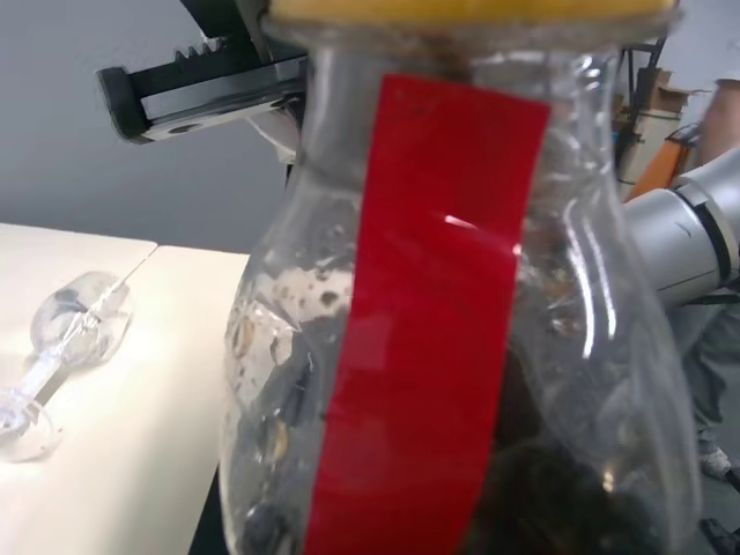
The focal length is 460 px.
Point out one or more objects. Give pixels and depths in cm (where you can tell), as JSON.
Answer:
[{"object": "wine glass", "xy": [72, 324]}, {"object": "red label", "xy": [421, 324], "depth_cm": 6.5}]

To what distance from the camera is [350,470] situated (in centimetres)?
6.5

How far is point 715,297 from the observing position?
27.3 centimetres

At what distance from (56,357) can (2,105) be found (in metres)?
0.444

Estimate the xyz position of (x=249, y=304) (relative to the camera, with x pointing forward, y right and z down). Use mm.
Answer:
(97, -26, 6)

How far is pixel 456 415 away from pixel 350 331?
0.063ft

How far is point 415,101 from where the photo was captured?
0.067 m

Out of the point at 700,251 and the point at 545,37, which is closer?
the point at 545,37

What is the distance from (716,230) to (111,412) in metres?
0.430

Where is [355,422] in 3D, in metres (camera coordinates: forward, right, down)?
(0.065, -0.002, 0.021)

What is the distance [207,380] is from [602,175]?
382 mm

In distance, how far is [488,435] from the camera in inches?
2.57

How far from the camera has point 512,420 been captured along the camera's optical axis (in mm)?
69

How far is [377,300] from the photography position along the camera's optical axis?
2.63 inches

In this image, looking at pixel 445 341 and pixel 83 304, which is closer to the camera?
pixel 445 341

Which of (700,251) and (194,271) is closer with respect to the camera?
(700,251)

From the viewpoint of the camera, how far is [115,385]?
0.384 metres

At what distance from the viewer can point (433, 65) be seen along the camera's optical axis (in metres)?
0.074
